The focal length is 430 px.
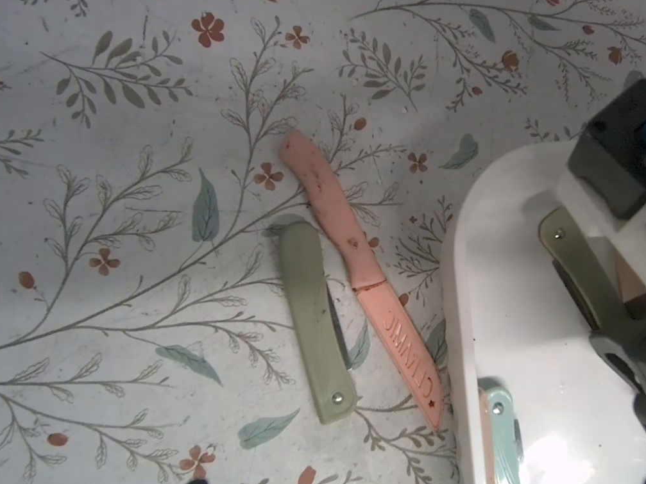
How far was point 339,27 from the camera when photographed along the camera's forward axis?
25.7cm

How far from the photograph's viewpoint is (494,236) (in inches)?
9.58

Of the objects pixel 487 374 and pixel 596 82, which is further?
pixel 596 82

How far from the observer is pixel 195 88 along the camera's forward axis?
0.253m

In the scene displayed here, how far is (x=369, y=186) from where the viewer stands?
0.814 ft

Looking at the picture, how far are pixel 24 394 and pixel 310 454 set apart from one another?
5.36 inches

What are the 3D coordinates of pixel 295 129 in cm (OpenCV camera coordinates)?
(-1.2, -5.6, 24.4)

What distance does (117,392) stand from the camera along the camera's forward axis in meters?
0.238

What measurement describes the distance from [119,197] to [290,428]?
140 millimetres

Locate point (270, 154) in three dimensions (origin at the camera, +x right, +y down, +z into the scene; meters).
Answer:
(-0.025, -0.045, 0.250)

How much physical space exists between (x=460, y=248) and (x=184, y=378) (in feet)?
0.501

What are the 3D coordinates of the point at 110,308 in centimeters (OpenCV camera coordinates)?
(-10.0, 3.1, 24.2)

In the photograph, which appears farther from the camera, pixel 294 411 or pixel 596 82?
pixel 596 82

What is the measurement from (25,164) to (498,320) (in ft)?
0.835

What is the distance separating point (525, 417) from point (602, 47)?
0.764ft

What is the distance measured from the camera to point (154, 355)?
239 millimetres

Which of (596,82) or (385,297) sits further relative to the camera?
(596,82)

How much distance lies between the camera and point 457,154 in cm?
25.1

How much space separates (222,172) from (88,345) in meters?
0.102

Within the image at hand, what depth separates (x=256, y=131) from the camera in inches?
9.89

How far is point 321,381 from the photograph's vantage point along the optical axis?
0.228m
